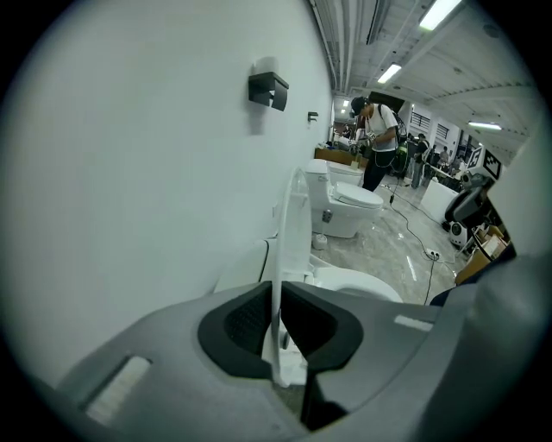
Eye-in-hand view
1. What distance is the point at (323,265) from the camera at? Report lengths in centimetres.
The point at (323,265) sits about 49.5 centimetres away.
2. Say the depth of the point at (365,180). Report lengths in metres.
I'd estimate 1.667 metres.
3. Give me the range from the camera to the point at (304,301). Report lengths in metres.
Roughly 0.075 metres.
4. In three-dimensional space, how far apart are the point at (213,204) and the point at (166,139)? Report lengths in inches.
Roughly 9.5 inches in a straight line.
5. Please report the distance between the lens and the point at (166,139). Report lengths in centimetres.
Looks like 21.4 centimetres.
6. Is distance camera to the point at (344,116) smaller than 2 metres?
No
